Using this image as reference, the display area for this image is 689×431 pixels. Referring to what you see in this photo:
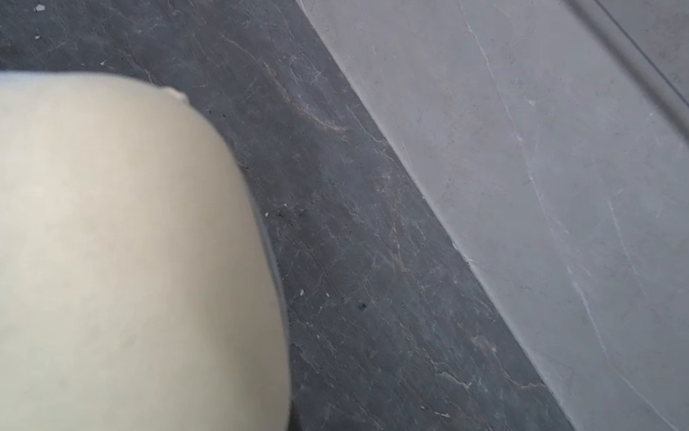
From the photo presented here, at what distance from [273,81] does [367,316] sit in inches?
10.03

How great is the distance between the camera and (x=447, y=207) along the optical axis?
494 mm

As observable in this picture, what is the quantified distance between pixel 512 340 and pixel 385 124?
0.906 ft

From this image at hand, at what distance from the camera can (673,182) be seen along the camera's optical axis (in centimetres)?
37.3

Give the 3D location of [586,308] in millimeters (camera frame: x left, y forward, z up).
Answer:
(-243, 445, -88)

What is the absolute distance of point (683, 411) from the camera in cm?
42.5

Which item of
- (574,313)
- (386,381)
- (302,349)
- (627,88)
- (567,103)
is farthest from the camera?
(574,313)

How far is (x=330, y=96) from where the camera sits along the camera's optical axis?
463mm

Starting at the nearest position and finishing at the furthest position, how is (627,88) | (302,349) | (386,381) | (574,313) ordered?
(302,349), (386,381), (627,88), (574,313)

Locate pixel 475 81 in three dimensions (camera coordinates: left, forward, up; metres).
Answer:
(-0.137, 0.435, 0.136)

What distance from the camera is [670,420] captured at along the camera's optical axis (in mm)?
433

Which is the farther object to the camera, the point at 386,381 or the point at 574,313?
the point at 574,313

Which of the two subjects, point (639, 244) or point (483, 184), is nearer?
point (639, 244)

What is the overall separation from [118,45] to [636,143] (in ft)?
1.54

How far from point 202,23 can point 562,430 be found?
0.56 m

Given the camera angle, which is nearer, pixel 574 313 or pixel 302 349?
pixel 302 349

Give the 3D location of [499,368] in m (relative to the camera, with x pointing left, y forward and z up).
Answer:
(-0.156, 0.436, -0.148)

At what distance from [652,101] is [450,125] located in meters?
0.17

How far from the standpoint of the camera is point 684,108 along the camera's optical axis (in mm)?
355

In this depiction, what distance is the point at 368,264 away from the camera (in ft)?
1.26

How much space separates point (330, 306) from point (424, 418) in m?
0.12

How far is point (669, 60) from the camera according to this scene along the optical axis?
350 mm

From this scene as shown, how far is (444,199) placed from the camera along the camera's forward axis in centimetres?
49.4
